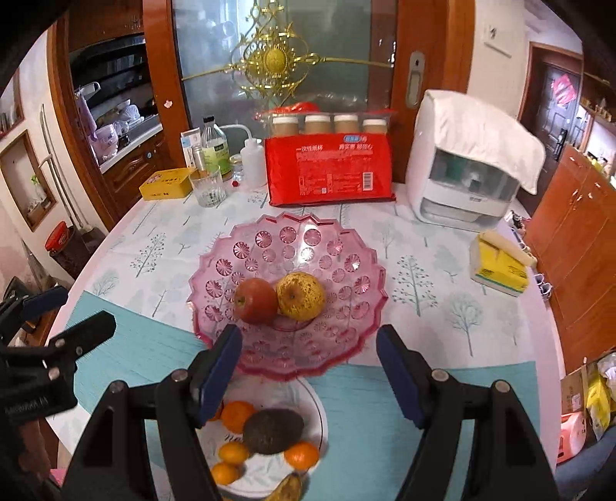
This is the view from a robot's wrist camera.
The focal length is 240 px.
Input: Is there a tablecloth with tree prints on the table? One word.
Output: Yes
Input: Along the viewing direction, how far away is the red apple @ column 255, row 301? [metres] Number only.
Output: 0.296
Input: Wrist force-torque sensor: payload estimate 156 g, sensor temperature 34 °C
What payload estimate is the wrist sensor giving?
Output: 156 g
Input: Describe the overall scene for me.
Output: A dining table with a tree-print cloth and a blue-green runner holds a pink scalloped bowl and a white plate, both with fruit. Bottles, a red package and other household items sit along the back, in front of a wood-framed glass door. Black gripper fingers reach in from the bottom and left edges.
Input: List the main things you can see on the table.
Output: Pink bowl, fruit, white plate, red package, bottles, glass, yellow boxes, white-topped container
